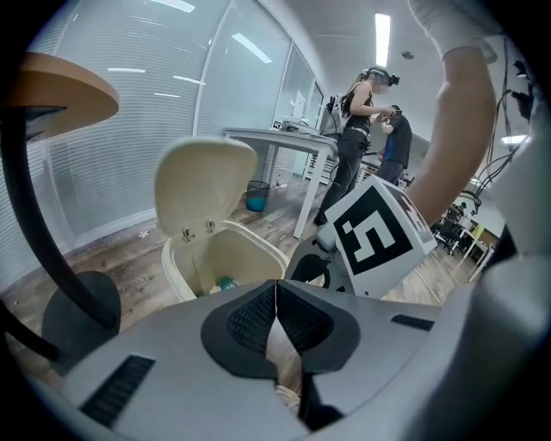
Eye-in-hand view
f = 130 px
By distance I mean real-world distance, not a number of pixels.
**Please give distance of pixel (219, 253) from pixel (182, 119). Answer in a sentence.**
The distance is about 42.4 inches.

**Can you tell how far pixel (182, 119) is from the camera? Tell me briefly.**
Around 28.6 inches.

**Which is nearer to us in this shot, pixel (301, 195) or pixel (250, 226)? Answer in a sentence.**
The closer one is pixel (250, 226).

